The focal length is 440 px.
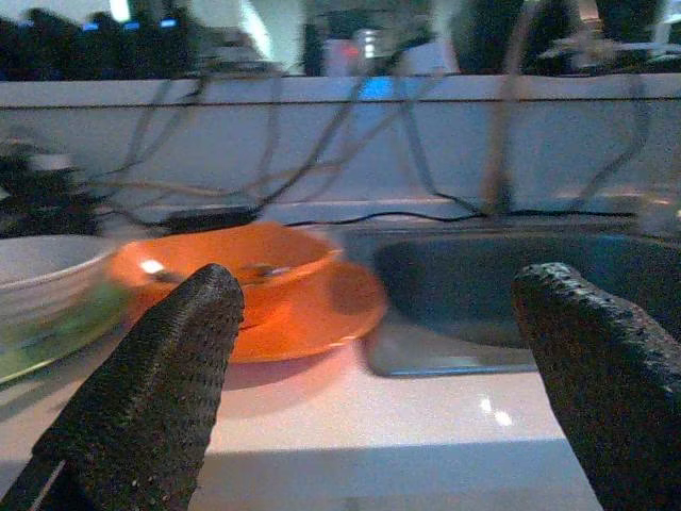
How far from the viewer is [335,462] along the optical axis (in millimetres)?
251

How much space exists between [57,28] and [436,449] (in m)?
0.833

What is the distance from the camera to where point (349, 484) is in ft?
0.840

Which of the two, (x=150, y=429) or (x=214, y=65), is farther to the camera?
(x=214, y=65)

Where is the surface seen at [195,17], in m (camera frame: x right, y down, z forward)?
(-0.240, -0.383, 0.695)

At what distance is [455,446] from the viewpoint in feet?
0.827

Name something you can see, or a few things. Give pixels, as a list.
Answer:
- orange bowl (229, 261)

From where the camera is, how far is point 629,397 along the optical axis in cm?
6.4

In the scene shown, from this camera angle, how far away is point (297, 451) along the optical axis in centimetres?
24.9

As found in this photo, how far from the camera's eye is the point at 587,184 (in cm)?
74.9

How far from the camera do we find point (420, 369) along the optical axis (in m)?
0.317

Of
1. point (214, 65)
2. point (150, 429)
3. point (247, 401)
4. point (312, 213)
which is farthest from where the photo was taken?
point (312, 213)

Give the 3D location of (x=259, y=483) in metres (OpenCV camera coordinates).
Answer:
(-0.050, 0.135, 0.252)

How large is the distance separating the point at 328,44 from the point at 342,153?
0.601 feet

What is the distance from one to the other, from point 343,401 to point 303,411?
27 mm

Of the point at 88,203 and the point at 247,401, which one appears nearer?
the point at 247,401

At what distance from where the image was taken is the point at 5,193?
597 mm
